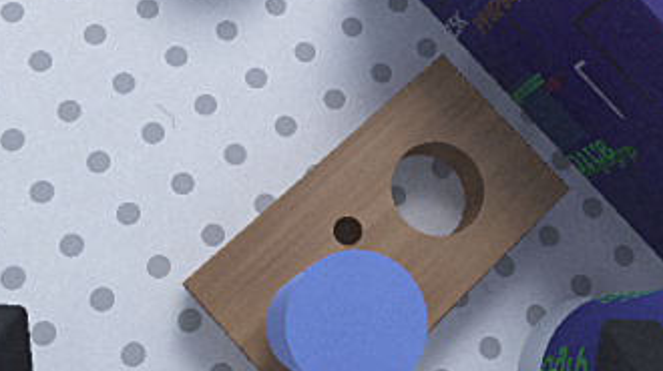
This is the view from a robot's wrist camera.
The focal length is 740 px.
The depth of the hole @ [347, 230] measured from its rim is 11 mm.
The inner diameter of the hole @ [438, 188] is 25 mm.
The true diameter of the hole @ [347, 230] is 8 mm.
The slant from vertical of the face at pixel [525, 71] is 0 deg.
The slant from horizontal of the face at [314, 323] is 0 deg.
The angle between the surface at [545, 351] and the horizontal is 89 deg.
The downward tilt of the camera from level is 76 deg.
